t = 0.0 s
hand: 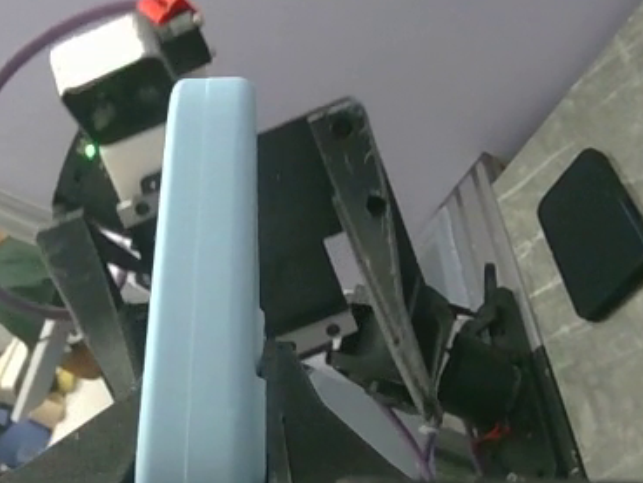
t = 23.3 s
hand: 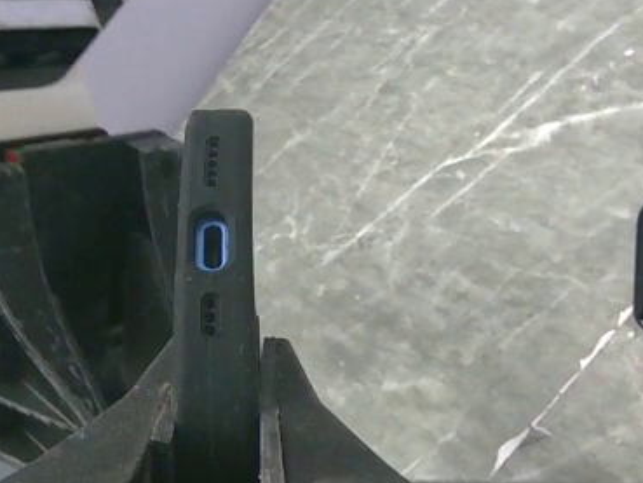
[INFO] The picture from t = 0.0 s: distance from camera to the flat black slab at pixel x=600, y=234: 23.2 inches
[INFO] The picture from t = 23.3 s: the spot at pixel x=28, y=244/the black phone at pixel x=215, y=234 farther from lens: the spot at pixel x=28, y=244
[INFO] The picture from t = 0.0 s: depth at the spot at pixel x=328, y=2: 28.4 inches
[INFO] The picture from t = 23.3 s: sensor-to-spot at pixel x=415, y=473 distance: 15.6 inches
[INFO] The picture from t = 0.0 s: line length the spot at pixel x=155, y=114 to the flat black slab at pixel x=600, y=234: 15.8 inches
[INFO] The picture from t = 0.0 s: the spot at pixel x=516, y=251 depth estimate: 27.5 inches
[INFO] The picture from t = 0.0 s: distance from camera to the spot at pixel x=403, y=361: 9.9 inches
